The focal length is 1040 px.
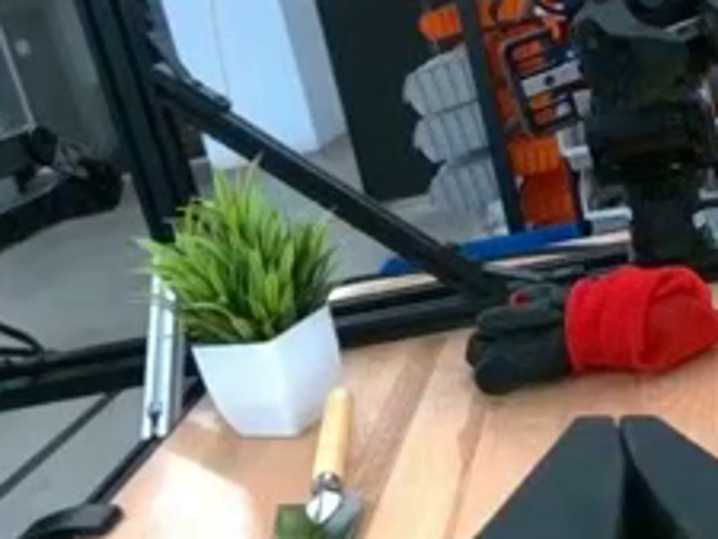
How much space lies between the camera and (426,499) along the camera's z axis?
53.2 centimetres

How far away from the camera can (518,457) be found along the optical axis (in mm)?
546

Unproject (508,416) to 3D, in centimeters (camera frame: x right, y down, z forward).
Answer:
(8.9, 8.6, 59.9)

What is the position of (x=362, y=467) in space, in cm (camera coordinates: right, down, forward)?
(0.4, 11.2, 59.3)

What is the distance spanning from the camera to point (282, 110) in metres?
5.330

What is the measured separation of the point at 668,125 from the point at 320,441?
12.29 inches

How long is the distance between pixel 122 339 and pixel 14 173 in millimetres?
161

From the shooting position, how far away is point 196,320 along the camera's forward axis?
64.4cm

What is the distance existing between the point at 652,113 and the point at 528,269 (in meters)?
0.174

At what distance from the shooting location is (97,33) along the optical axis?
0.765 meters

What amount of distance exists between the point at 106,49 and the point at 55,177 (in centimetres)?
16.7

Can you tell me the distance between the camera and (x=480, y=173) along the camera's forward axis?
2822mm

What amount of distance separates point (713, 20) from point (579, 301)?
0.586 ft

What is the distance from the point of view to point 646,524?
0.084 m

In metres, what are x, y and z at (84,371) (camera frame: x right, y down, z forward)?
(-0.215, 0.082, 0.872)

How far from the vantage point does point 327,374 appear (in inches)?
26.43

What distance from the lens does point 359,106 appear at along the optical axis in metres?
4.321
